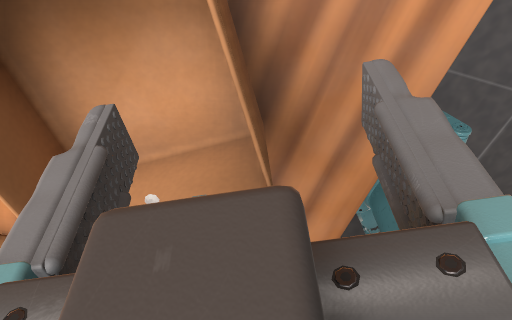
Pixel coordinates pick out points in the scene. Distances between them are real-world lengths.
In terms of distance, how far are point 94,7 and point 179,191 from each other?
13.3 cm

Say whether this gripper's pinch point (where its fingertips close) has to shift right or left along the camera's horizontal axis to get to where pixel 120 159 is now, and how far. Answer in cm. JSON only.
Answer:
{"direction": "left", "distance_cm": 4.6}

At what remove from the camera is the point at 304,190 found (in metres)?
0.365

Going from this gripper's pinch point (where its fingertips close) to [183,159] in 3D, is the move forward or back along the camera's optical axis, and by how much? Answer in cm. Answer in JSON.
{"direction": "forward", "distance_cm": 15.5}

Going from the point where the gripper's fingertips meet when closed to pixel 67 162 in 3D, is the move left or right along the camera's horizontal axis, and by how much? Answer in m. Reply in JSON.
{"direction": "left", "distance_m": 0.054}

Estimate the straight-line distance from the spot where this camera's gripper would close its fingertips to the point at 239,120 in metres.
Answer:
0.152

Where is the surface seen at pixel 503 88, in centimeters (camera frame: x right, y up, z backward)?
(74.7, 21.6, -117.9)

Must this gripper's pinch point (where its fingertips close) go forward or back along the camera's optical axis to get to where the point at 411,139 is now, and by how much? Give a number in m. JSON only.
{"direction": "back", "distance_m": 0.050}

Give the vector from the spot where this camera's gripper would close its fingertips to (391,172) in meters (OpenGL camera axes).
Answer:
(0.050, -0.023, 0.030)

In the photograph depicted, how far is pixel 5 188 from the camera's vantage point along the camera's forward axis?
23.8 cm

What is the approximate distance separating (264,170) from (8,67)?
0.623 ft

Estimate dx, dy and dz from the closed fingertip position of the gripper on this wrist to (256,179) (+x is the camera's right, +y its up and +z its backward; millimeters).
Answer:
(6, -33, -114)

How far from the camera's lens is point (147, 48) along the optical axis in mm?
268

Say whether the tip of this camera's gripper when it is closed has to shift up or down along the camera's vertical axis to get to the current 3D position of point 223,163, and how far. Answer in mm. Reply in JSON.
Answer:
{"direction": "down", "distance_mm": 22}

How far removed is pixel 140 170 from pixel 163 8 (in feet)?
0.421

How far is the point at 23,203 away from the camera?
0.821ft

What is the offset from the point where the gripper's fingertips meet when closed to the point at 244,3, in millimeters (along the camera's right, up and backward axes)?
(-2, 84, -100)

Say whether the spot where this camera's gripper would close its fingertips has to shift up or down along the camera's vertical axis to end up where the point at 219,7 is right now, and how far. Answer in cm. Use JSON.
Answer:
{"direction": "up", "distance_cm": 5.6}

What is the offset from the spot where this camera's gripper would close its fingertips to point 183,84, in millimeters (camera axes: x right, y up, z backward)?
(-48, 36, -129)

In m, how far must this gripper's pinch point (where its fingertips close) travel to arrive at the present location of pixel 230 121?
0.153
